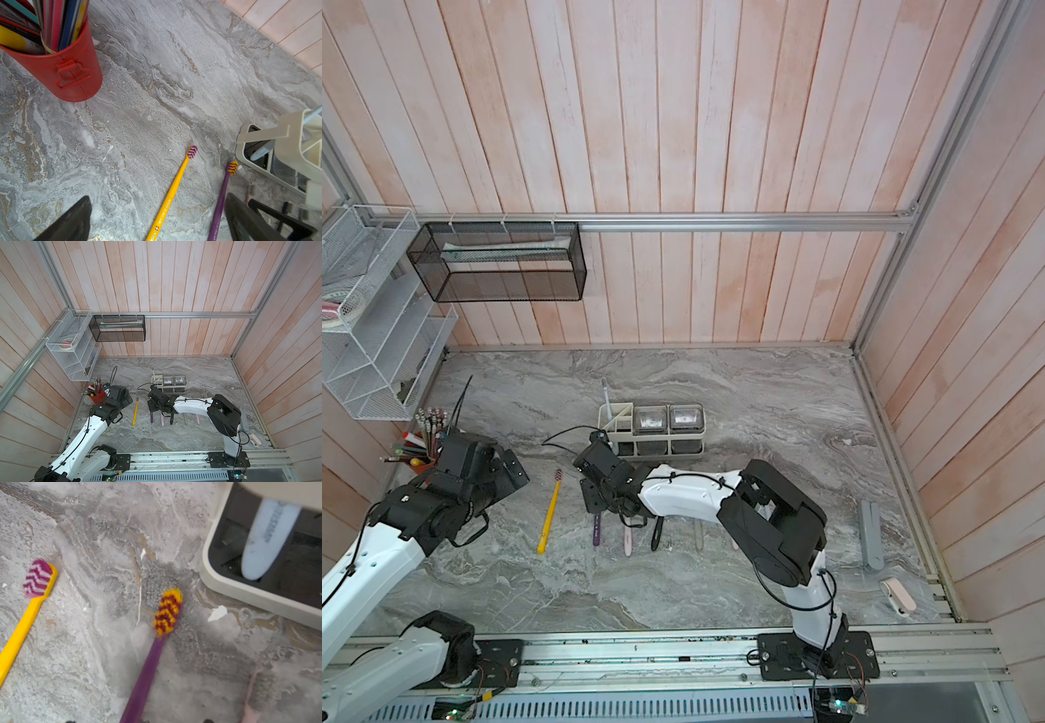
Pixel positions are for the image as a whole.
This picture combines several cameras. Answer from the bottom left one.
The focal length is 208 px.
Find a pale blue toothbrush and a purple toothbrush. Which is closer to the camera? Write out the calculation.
Pale blue toothbrush: at (268, 538), depth ~ 9.6 cm
Purple toothbrush: at (140, 686), depth ~ 12.6 cm
Depths: 9.6 < 12.6
Closer: pale blue toothbrush
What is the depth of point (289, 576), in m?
0.110
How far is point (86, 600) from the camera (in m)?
0.148
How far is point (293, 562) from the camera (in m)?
0.111
